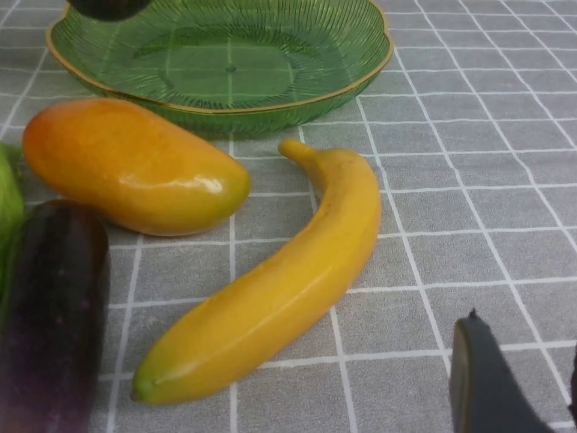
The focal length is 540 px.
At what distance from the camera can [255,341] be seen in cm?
21.5

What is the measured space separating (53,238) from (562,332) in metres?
0.236

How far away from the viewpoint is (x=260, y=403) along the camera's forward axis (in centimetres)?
22.9

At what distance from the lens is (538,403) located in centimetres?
22.9

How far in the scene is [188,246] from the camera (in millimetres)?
298

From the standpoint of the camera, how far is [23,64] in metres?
0.444

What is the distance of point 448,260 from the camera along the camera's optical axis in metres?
0.290

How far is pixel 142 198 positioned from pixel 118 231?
4.7 centimetres

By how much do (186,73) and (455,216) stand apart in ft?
0.812

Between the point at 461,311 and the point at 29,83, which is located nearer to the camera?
the point at 461,311

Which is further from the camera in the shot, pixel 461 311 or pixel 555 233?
pixel 555 233

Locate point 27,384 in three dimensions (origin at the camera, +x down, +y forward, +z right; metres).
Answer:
(0.058, 0.193, -0.089)

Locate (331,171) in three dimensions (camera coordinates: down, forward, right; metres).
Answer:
(-0.023, 0.283, 0.022)

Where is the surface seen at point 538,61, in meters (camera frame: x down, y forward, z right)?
(-0.137, 0.472, 0.220)

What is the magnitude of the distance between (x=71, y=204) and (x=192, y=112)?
0.313ft

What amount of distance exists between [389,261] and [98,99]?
0.180 meters

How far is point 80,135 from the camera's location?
0.278 metres

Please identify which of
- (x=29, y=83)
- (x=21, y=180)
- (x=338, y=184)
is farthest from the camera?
(x=29, y=83)

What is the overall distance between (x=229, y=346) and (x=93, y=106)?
0.156 m

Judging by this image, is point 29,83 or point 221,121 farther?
point 29,83

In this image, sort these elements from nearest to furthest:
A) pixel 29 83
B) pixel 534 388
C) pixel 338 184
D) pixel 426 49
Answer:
pixel 534 388, pixel 338 184, pixel 29 83, pixel 426 49

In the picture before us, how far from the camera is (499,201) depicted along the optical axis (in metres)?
0.328

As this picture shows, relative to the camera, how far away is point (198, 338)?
210mm
